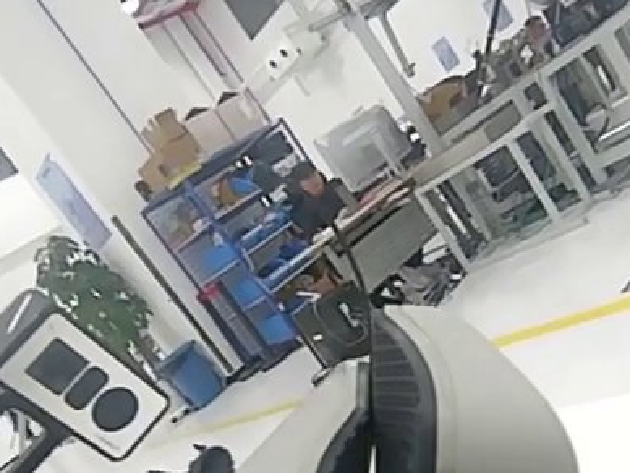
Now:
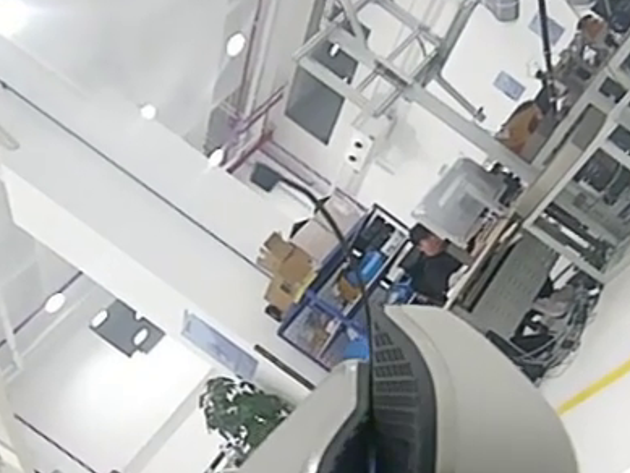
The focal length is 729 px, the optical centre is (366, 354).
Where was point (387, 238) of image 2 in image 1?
[282, 158]
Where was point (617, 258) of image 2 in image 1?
[487, 253]
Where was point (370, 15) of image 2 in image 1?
out of view
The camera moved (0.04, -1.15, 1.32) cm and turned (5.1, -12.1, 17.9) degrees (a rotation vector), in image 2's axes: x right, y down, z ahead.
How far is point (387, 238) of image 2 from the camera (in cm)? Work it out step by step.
Match in image 1: (282, 158)
Lens distortion: small
With the camera's turn undone = (282, 158) rotated by (-5.1, 12.1, -17.9) degrees = (389, 237)
Parallax in x = 389 − 387 = 2 px, too small to triangulate
Estimated depth ≈ 441.8 cm
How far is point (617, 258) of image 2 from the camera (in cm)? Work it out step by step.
Match in image 1: (487, 253)
Lens distortion: small
With the camera's turn undone = (487, 253) rotated by (-5.1, 12.1, -17.9) degrees = (619, 256)
Parallax in x = 619 − 617 = 2 px, too small to triangulate
Estimated depth ≈ 422.5 cm
